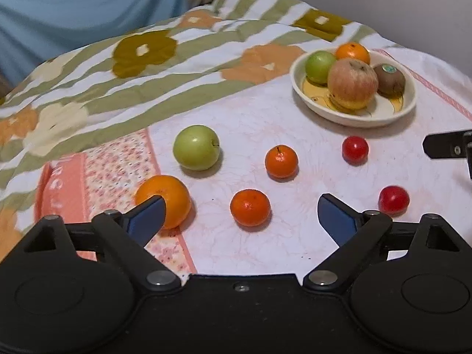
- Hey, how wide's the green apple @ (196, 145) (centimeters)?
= 5.5
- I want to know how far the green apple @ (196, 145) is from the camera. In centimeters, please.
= 30.9
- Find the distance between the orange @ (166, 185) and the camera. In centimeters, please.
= 27.3
